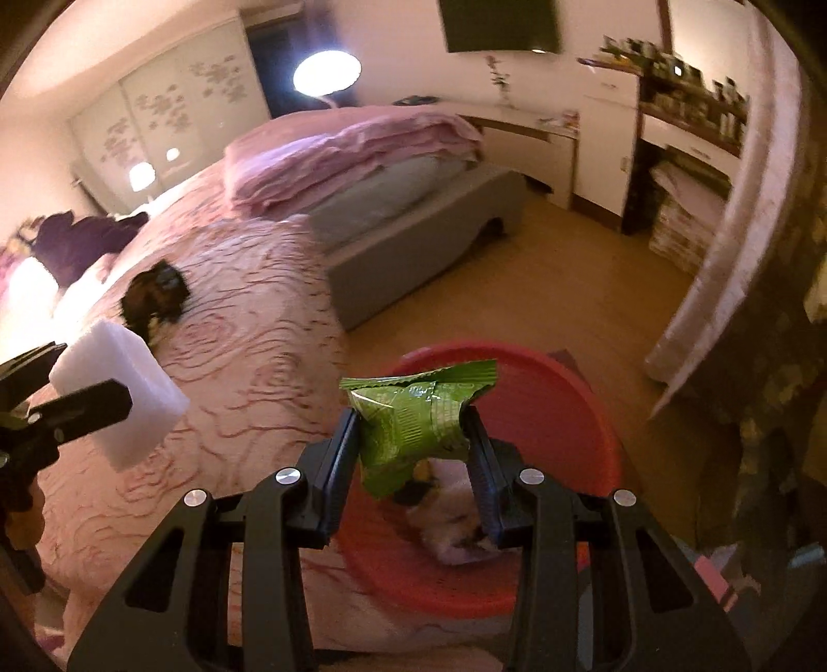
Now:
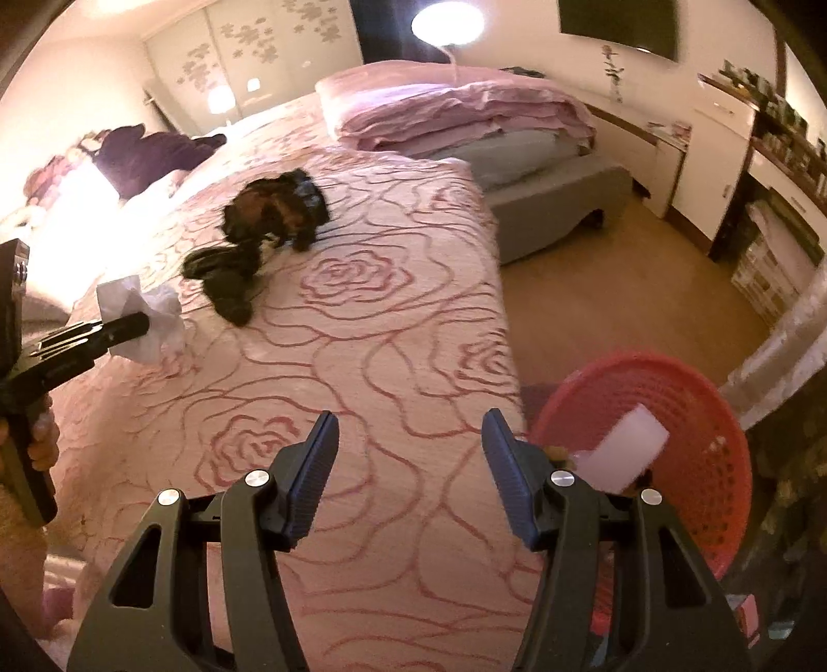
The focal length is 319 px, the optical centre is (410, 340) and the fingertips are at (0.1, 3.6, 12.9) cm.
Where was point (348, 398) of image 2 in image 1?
[191, 420]
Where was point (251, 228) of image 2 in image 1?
[139, 311]
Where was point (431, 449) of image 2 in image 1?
[231, 445]
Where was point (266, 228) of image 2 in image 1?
[150, 309]
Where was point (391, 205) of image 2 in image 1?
[235, 272]
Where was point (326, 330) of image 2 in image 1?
[182, 377]
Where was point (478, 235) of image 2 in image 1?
[291, 281]
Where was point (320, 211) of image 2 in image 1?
[180, 290]
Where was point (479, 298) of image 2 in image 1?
[274, 332]
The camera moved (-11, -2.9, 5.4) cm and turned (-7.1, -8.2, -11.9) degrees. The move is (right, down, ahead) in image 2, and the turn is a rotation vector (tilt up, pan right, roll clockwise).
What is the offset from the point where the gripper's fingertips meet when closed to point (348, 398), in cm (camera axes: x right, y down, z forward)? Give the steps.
In image 1: (191, 420)
Lens distortion: too large to triangulate
Depth by eye: about 16.5 cm
Right of the camera = (x - centre x) * depth / focal length = (348 - 410) * 16.5 / 319 = -3.2 cm
Down from the camera = (y - centre y) * depth / focal length = (398 - 340) * 16.5 / 319 = 3.0 cm
From the fingertips = (right, down, depth) - fingertips = (-3.2, 3.0, 16.5) - (0.1, 3.6, 12.9) = (-3.3, -0.6, 3.6) cm
If I closed now, would that point be between the fingertips? no
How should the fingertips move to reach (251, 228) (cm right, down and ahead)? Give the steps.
In image 1: (139, 311)
Lens distortion: too large to triangulate
Depth by eye: about 22.9 cm
Right of the camera: about -13.1 cm
Down from the camera: about -9.3 cm
From the fingertips = (right, down, depth) - fingertips = (-13.1, -9.3, 22.9) - (0.1, 3.6, 12.9) = (-13.2, -12.9, 10.0) cm
If I closed now, would that point be between the fingertips? no
